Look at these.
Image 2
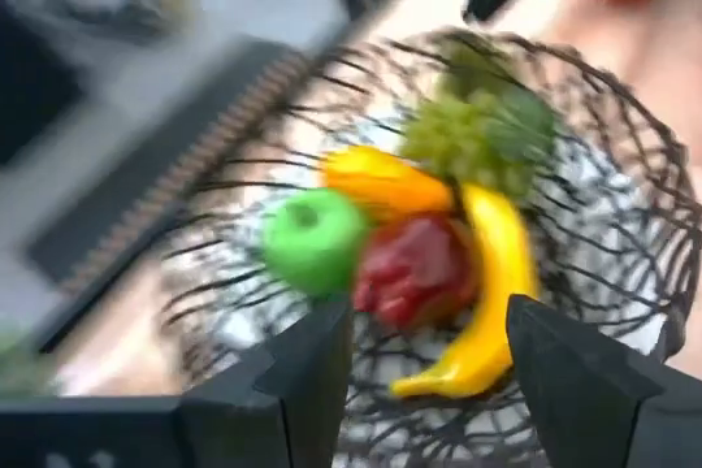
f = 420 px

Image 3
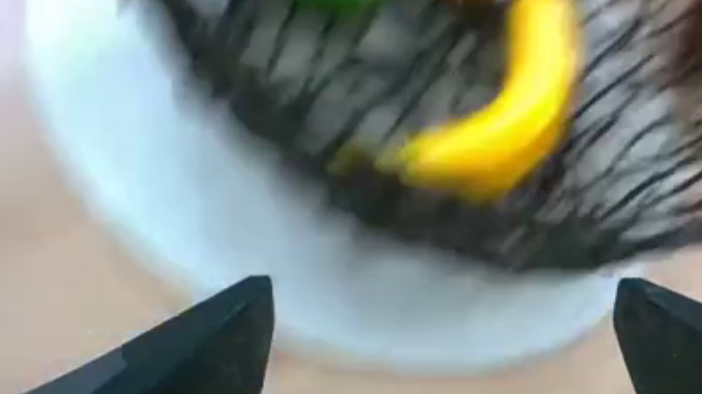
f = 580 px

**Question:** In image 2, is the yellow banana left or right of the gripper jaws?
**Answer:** Right

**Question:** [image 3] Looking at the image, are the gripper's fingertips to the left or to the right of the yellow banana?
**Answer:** Left

